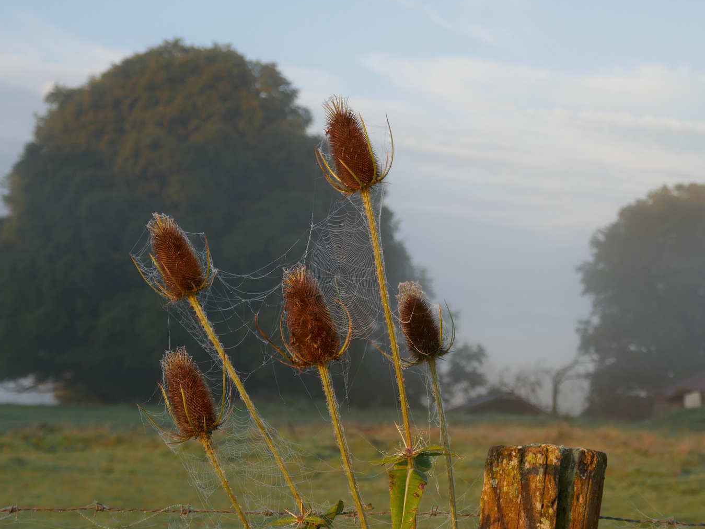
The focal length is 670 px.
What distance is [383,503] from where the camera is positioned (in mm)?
13026

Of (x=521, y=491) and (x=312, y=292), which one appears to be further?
(x=312, y=292)

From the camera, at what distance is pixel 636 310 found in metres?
52.6

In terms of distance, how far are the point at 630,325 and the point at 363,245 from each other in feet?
168

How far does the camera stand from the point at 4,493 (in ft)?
36.3

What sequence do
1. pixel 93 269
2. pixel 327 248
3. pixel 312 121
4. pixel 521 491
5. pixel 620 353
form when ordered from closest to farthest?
pixel 521 491 → pixel 327 248 → pixel 93 269 → pixel 312 121 → pixel 620 353

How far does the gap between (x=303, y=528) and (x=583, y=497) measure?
1117 mm

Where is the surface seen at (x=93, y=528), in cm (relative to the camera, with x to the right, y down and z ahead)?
(-363, 371, 955)

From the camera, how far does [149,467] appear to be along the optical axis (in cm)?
1430

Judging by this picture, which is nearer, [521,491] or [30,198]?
[521,491]

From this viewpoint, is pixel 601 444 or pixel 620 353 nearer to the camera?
pixel 601 444

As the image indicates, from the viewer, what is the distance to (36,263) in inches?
1209

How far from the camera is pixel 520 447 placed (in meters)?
2.34

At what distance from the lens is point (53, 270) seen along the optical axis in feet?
99.1

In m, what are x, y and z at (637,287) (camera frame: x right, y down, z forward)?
(23.10, 1.84, 53.97)

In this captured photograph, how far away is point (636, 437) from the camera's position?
2321 cm

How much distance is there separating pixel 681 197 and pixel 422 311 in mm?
62753

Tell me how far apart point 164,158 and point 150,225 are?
101 ft

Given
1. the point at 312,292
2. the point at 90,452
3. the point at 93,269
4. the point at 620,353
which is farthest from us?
the point at 620,353

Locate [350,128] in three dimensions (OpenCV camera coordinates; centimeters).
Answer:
(-1, -58, 286)

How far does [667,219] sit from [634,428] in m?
30.0

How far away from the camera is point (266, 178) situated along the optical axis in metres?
34.4

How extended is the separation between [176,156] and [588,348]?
36.9 m
